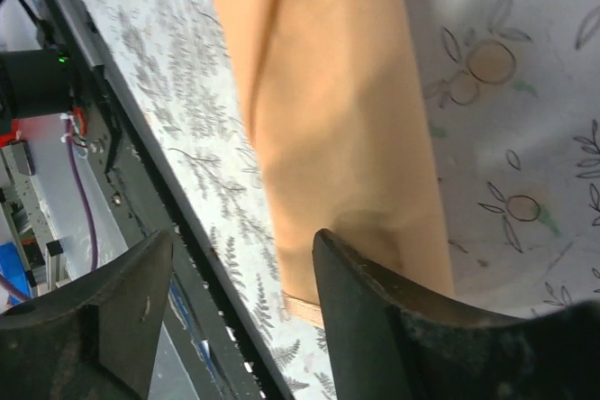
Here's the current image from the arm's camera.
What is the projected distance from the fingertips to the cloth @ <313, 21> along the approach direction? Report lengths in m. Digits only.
0.045
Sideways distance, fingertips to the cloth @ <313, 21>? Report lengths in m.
right 0.024
